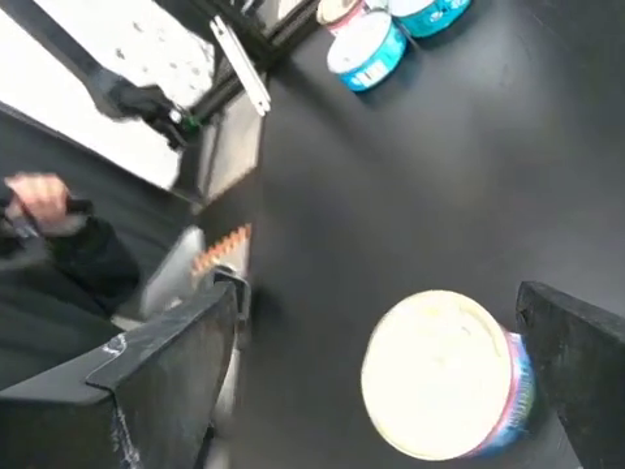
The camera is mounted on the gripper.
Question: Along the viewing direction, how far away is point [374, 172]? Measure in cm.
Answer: 38.2 cm

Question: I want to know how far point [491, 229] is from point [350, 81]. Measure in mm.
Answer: 249 mm

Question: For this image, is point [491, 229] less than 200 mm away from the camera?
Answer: No

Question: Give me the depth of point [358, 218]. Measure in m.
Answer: 0.371 m

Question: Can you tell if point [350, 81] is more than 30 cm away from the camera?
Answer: Yes

